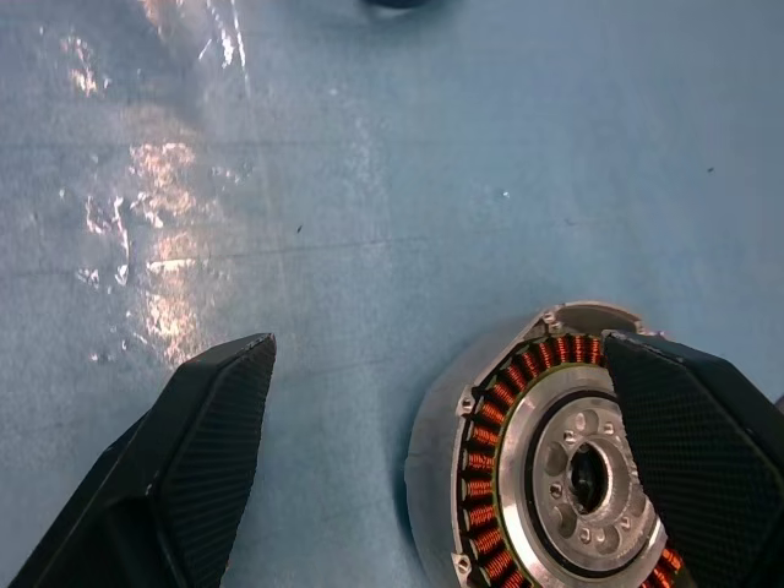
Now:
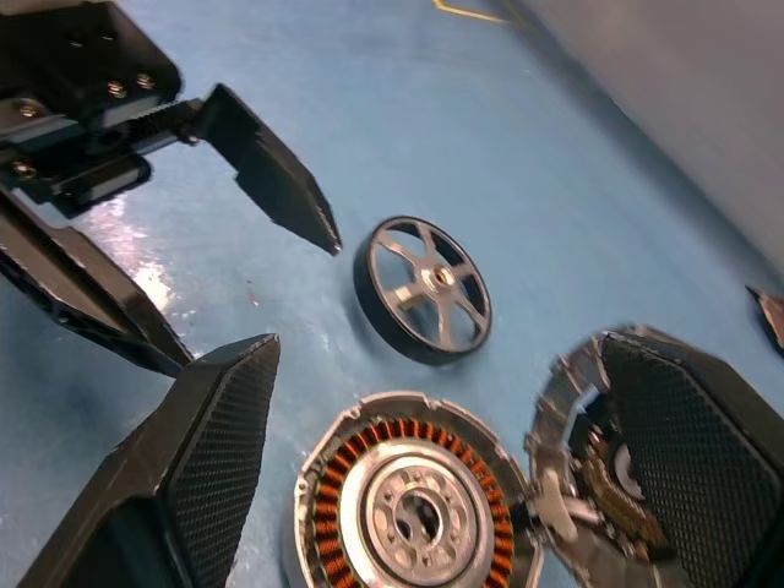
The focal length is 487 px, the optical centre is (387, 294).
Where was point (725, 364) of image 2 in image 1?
on the gripper
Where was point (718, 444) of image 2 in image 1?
on the gripper
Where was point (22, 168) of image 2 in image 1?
out of view
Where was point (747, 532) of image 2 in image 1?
on the gripper
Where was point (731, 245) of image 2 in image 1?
out of view
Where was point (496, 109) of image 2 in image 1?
out of view
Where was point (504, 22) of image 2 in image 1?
out of view
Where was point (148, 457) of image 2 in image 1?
on the gripper
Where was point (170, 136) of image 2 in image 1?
out of view
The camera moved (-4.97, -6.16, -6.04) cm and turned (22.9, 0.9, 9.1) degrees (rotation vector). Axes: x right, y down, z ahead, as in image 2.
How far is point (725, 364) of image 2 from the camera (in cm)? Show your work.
In image 1: it moves with the camera, so can't triangulate
Depth ≈ 7.6 cm
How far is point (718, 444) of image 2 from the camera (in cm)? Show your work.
In image 1: it moves with the camera, so can't triangulate
Depth ≈ 6.8 cm
